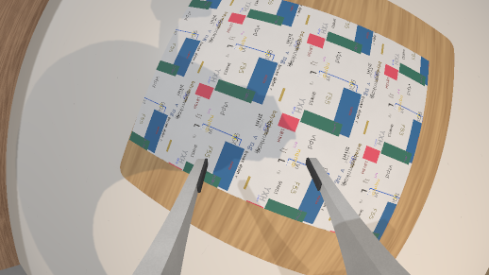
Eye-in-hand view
How far forward of the tool tip is the sheet of paper located at <286, 106>, along the tool axis?
[A] 2.9 centimeters
[B] 5.3 centimeters
B
How far forward of the tool tip is the point at <46, 171>, along the tool axis?
[A] 12.8 centimeters
[B] 6.6 centimeters
[C] 25.0 centimeters
[D] 48.8 centimeters
B
How far forward of the tool tip is the point at <282, 140>, along the tool axis?
[A] 0.9 centimeters
[B] 4.0 centimeters
[C] 1.9 centimeters
B
How far forward of the tool tip is the point at <234, 2>, along the tool axis?
[A] 5.8 centimeters
[B] 11.7 centimeters
B
which direction should the robot hand go, and how much, to face the sheet of paper located at <286, 106> straight on
[A] 2.9 centimeters to the right; 2.5 centimeters up
[B] 2.9 centimeters to the right; 2.5 centimeters down
[C] 2.9 centimeters to the left; 2.5 centimeters up
[D] 2.9 centimeters to the left; 2.5 centimeters down
A
Is the point at <282, 140> found on the right side of the jaws from the camera's view?
[A] No
[B] Yes
B
